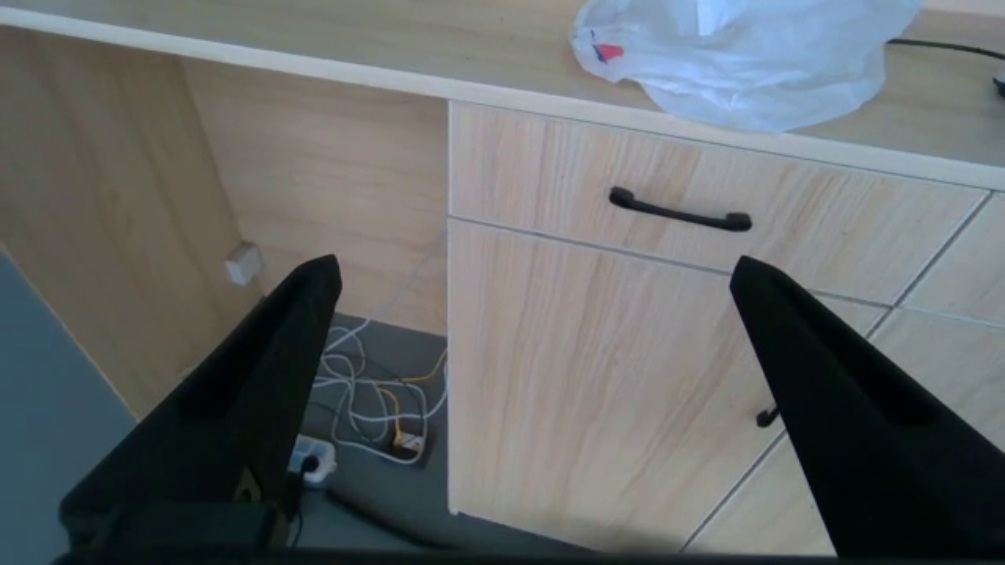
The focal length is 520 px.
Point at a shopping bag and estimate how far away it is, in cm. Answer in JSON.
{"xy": [754, 63], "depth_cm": 36.2}
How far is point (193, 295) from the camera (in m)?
1.191
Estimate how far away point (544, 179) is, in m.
0.475
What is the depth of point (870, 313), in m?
0.495
